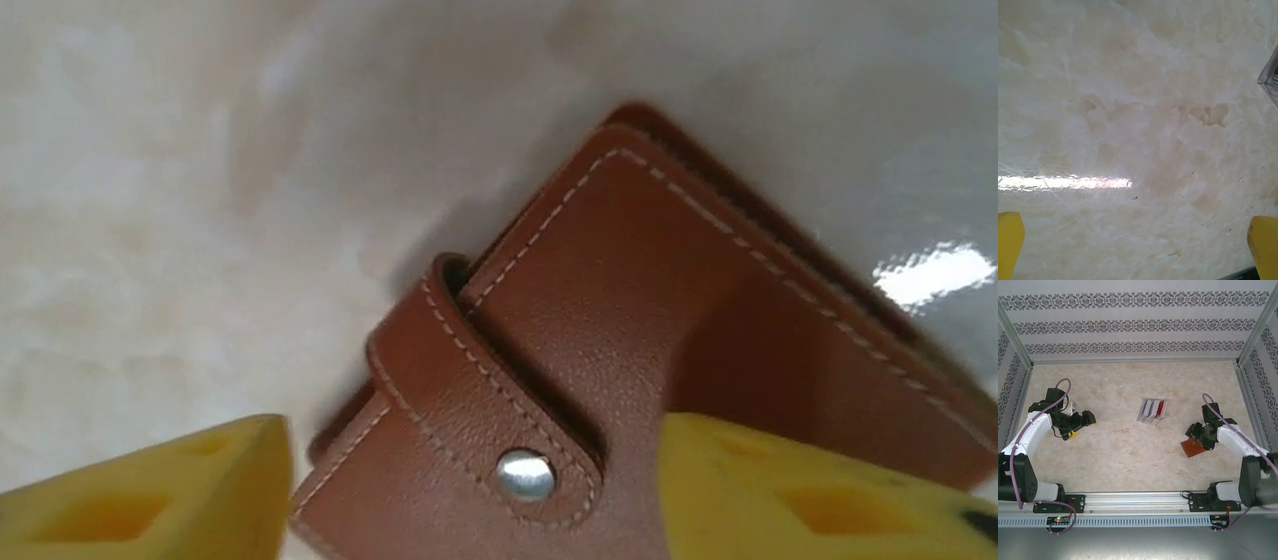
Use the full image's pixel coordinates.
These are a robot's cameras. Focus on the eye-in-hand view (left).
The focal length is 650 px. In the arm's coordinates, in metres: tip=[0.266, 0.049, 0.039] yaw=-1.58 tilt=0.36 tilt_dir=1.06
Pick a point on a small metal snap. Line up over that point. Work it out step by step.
Small metal snap: pixel (523, 474)
Going straight down, the gripper lands at: (493, 410)
Gap right in the image ≈ 0.005 m
Gap up in the image ≈ -0.011 m
Image right, in the arm's axes = (cos(yaw), sin(yaw)) = (cos(-1.58), sin(-1.58)) = (-0.009, -1.000)
Image up, in the arm's axes = (-sin(yaw), cos(yaw)) = (1.000, -0.009)
Move = gap right · image right + gap up · image up = 0.005 · (-0.009, -1.000) + (-0.011) · (1.000, -0.009) = (-0.011, -0.005) m
Target = tip + move = (0.266, 0.049) + (-0.011, -0.005) = (0.255, 0.044) m
Distance to move = √((-0.011)² + (-0.005)²) = 0.012 m
Lined up to begin with (within 0.02 m)? 0.012 < 0.02, so yes
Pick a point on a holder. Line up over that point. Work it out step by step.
Holder: pixel (636, 341)
Going straight down, the gripper lands at: (493, 410)
Gap right in the image ≈ 0.020 m
Gap up in the image ≈ 0.012 m
Image right, in the arm's axes = (cos(yaw), sin(yaw)) = (cos(-1.58), sin(-1.58)) = (-0.009, -1.000)
Image up, in the arm's axes = (-sin(yaw), cos(yaw)) = (1.000, -0.009)
Move = gap right · image right + gap up · image up = 0.020 · (-0.009, -1.000) + 0.012 · (1.000, -0.009) = (0.012, -0.020) m
Target = tip + move = (0.266, 0.049) + (0.012, -0.020) = (0.278, 0.029) m
Distance to move = √(0.012² + (-0.020)²) = 0.023 m
Lined up to begin with (within 0.02 m)? 0.023 ≥ 0.02, so no
